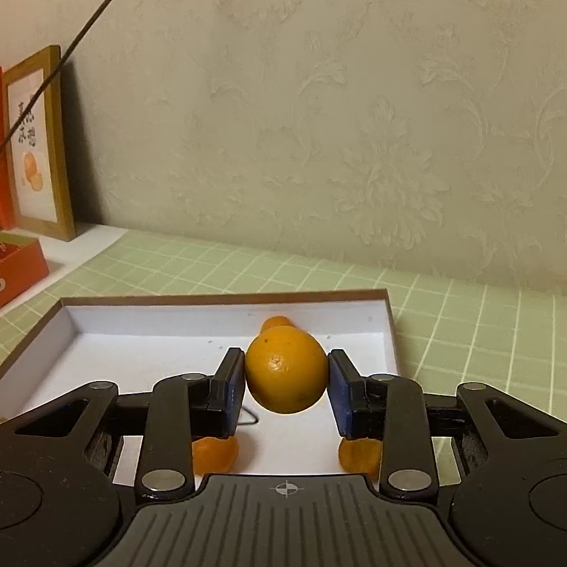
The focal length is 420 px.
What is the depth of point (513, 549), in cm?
3.8
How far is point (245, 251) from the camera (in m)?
0.531
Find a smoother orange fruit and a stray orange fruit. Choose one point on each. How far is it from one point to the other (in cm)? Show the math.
Smoother orange fruit: at (360, 456), depth ≈ 22.0 cm
Stray orange fruit: at (285, 365), depth ≈ 12.6 cm
Offset in the image plane ≈ 9.2 cm
Depth offset = 22.0 - 12.6 = 9.4 cm
Distance = √(offset in the image plane² + depth offset²) = √(9.2² + 9.4²) = 13.2 cm
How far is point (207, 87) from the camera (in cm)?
50.1
